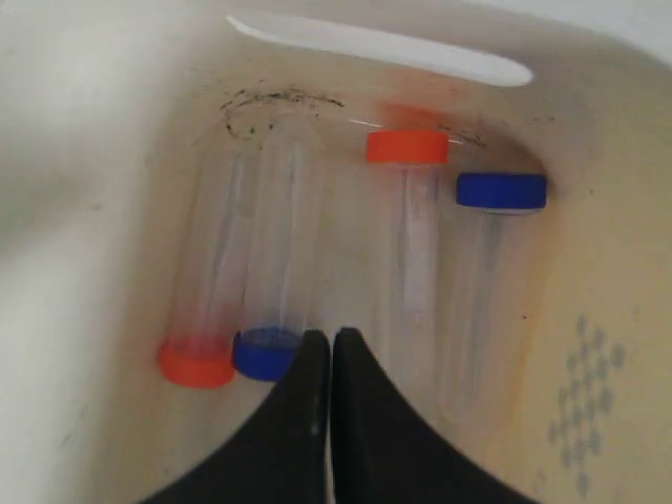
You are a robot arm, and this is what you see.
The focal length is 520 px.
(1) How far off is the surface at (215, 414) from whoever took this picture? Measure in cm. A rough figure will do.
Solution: 27 centimetres
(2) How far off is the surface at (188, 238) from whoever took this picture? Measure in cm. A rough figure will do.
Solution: 26 centimetres
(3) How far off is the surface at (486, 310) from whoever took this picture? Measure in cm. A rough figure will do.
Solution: 24 centimetres
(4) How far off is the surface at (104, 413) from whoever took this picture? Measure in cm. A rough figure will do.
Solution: 22 centimetres
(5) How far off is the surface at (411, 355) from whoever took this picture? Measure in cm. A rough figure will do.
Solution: 25 centimetres
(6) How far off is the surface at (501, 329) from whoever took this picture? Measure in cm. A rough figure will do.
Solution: 24 centimetres
